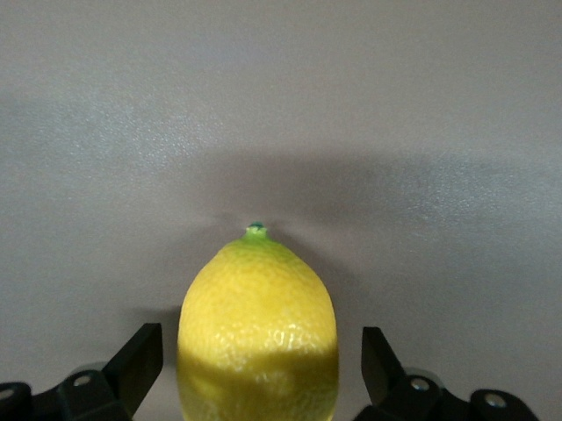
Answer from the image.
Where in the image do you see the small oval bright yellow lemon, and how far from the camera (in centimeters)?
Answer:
(258, 330), 10.9cm
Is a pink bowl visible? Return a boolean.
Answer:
false
